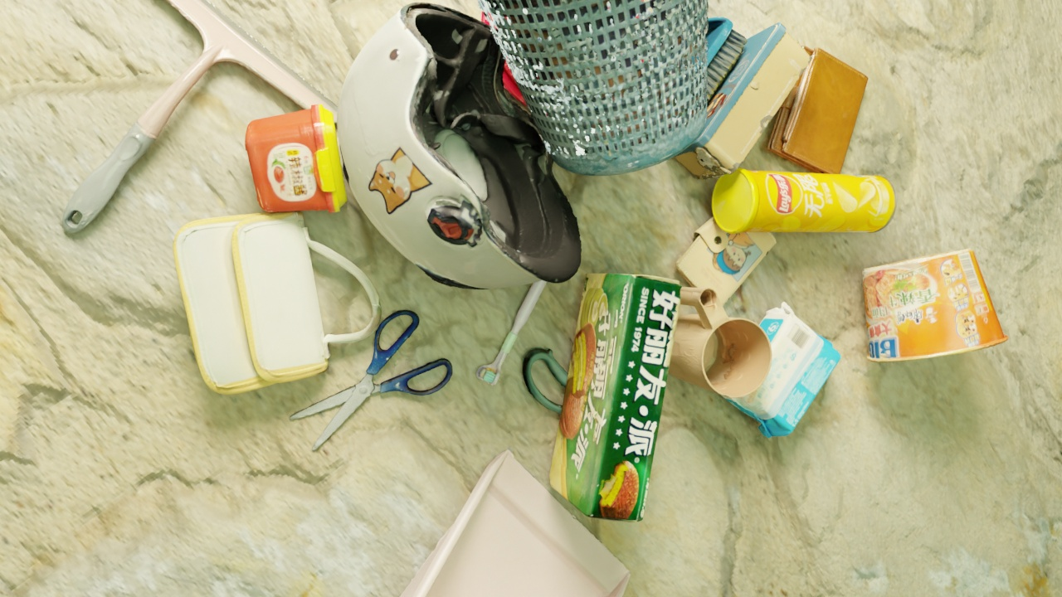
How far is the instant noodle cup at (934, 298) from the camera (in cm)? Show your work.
Endpoints: (865, 322), (991, 299)
True size ~ 15.1 cm
Apparent size = sqrt((991 - 865)**2 + (322 - 299)**2) = 128 px
Focal length ~ 760 px
Depth = focal length * true size / apparent size = 760 * 15.1 / 128 = 89.7 cm
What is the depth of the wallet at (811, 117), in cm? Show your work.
Endpoints: (837, 58), (801, 166)
True size ~ 13.5 cm
Apparent size = sqrt((837 - 801)**2 + (166 - 58)**2) = 114 px
Depth = focal length * true size / apparent size = 760 * 13.5 / 114 = 90.0 cm
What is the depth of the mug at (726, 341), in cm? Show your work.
Endpoints: (711, 289), (711, 391)
True size ~ 11.2 cm
Apparent size = 391 - 289 = 102 px
Depth = focal length * true size / apparent size = 760 * 11.2 / 102 = 83.5 cm
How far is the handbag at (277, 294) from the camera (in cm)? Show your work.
Endpoints: (182, 302), (379, 302)
True size ~ 18.7 cm
Apparent size = 379 - 182 = 197 px
Depth = focal length * true size / apparent size = 760 * 18.7 / 197 = 72.1 cm
